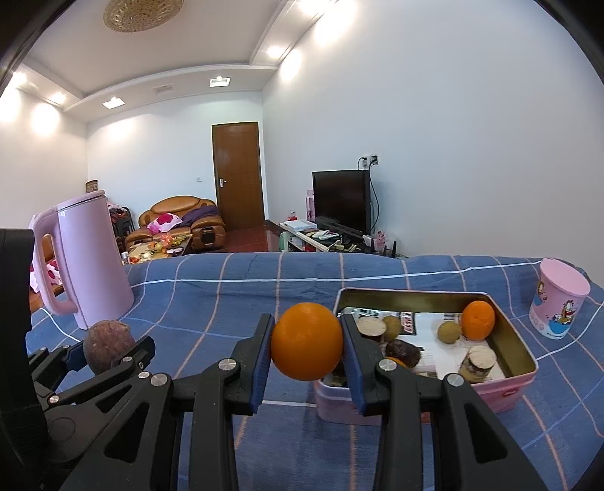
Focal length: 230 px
Q1. How far is the point at column 230, row 292 to the point at column 461, row 131? (in millimetres) Tell me briefly.
A1. approx 1259 millimetres

Q2. How far is the point at column 348, row 303 to the point at column 116, row 182? (in millimetres) Tell me briefly.
A2. approx 4703 millimetres

Q3. How far is the point at column 336, row 401 to the point at column 298, row 125? (in millimetres) Tell me briefly.
A3. approx 2981 millimetres

Q4. Please tell me the depth of the point at column 461, row 131 as seen from the camera. (in millimetres) Tell me briefly.
A4. 841 millimetres from the camera.

Q5. Depth reading at the point at column 230, row 292? (in millimetres) Tell me briefly.
A5. It's 323 millimetres away.

Q6. Work out how far the point at column 298, row 125 is from the camera's viewpoint. (in millimetres) Tell me briefly.
A6. Its depth is about 2542 millimetres.

Q7. Could you estimate how much farther the point at column 348, row 303 is from the camera than the point at column 336, row 401? (in millimetres) Tell me briefly.
A7. Around 141 millimetres, I think.

Q8. Please verify whether the lens is less than 1200 millimetres from the point at column 116, row 182. Write 1 for yes and 0 for no.
A8. 0

